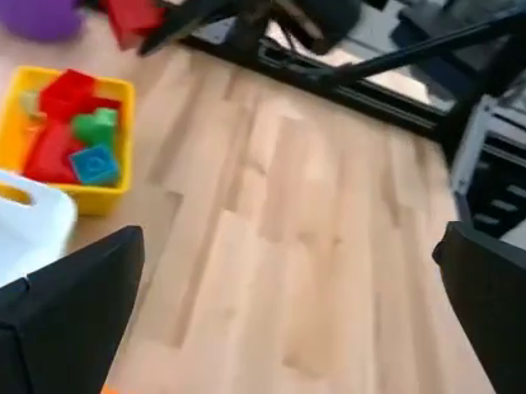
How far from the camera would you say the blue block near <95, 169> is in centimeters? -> 35.6 centimeters
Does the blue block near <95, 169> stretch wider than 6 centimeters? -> no
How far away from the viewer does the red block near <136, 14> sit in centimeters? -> 20.1 centimeters
